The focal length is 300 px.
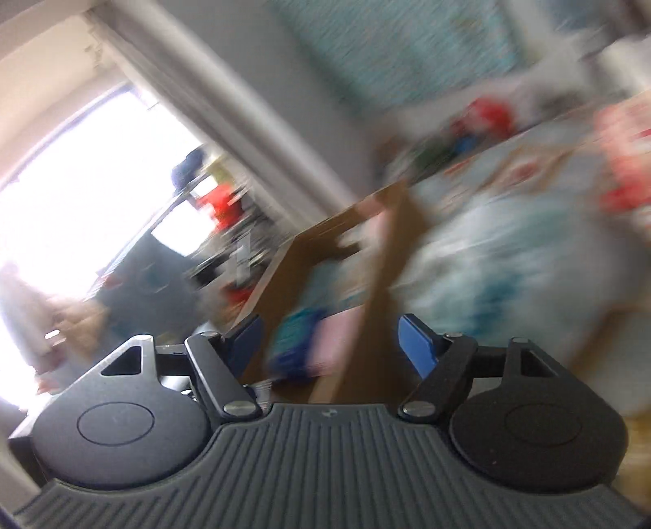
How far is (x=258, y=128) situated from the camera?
1719 mm

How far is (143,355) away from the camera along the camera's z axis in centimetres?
7.2

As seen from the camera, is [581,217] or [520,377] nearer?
[520,377]

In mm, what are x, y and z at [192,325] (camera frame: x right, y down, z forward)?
(-1159, 537, 2442)

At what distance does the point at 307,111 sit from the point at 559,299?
5.911 ft

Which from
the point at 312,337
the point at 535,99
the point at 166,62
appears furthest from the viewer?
the point at 166,62

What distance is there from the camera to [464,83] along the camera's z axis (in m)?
1.319

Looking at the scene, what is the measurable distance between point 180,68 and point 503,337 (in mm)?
2149

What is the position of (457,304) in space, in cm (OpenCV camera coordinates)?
(11.6, 3.6, 24.9)

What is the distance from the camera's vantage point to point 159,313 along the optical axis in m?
2.271

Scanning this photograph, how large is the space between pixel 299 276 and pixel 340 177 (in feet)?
4.360

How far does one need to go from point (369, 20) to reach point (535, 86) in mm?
950

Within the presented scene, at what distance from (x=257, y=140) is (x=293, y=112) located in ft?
0.921

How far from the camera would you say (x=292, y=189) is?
5.911ft

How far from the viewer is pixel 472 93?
1.341 meters

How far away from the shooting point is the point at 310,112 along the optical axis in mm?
1701

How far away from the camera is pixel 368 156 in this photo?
1.913m

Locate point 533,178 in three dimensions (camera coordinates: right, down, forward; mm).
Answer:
(347, -140, 405)

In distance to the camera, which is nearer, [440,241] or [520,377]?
[520,377]

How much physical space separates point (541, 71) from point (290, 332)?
1.568m

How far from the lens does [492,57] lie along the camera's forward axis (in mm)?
1147

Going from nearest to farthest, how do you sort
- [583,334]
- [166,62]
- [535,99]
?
[583,334] → [535,99] → [166,62]

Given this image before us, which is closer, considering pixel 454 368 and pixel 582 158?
pixel 454 368
